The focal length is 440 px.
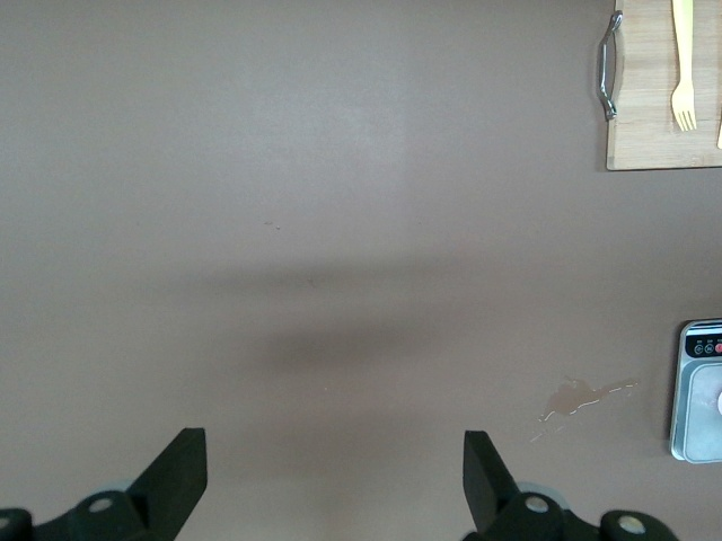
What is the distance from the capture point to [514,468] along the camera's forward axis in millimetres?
617

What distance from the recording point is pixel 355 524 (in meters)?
0.615

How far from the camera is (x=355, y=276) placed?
1.782 feet

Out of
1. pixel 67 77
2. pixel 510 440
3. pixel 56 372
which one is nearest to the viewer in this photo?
pixel 67 77

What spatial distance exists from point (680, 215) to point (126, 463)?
2.598 ft

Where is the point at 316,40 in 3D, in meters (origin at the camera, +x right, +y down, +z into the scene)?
(-0.054, -0.264, 0.486)

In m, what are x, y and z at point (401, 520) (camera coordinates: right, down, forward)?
(0.052, 0.349, 0.619)

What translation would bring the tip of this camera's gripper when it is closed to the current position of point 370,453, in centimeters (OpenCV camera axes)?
(1.9, 18.1, 43.0)

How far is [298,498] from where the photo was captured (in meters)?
0.600

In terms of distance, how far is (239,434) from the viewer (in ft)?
1.882

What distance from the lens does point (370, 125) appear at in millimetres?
509

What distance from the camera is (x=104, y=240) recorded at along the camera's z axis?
51.2 cm

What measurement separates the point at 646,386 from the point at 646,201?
25.8 cm

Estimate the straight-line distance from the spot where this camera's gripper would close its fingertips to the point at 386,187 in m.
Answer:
0.399

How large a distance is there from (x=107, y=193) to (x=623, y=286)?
65.2 centimetres

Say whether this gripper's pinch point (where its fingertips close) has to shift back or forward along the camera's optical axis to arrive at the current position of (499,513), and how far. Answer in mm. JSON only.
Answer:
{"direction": "back", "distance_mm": 53}

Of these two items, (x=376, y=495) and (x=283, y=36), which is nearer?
(x=283, y=36)

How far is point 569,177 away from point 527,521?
20.56 inches

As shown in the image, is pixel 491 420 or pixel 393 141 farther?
pixel 491 420

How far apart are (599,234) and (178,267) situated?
1.730 ft

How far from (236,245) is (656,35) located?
21.77 inches

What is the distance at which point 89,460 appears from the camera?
0.565 m

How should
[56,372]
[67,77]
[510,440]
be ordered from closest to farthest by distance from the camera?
[67,77] < [56,372] < [510,440]

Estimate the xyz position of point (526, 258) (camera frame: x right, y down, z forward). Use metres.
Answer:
(0.206, -0.021, 0.556)

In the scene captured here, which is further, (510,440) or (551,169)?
(510,440)

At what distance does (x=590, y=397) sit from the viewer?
603 millimetres

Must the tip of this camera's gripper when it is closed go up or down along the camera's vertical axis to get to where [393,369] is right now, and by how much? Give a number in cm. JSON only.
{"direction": "down", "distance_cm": 6.0}
